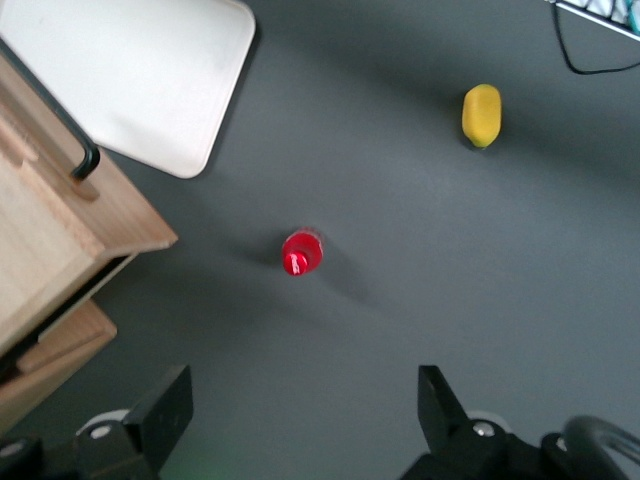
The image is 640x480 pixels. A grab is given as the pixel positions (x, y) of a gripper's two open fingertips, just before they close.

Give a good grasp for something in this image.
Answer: [[450, 120], [504, 124]]

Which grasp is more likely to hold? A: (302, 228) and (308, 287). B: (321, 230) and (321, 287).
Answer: A

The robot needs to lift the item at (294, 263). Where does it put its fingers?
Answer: [[275, 244], [328, 268]]

